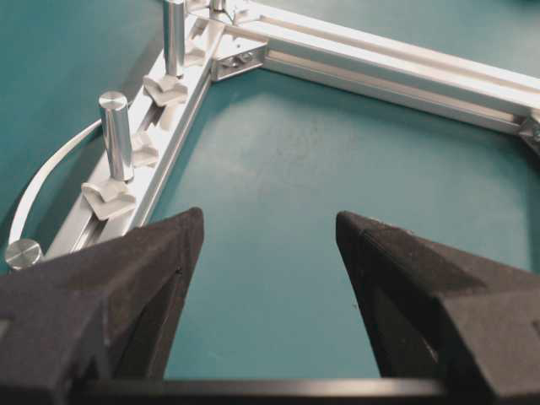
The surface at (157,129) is 30 mm above the table.
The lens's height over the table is 252 mm.
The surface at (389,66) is 30 mm above the table.
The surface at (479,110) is 17 mm above the table.
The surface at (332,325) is 0 mm above the table.
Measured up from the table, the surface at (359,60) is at 29 mm.
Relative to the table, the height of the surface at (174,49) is 50 mm.
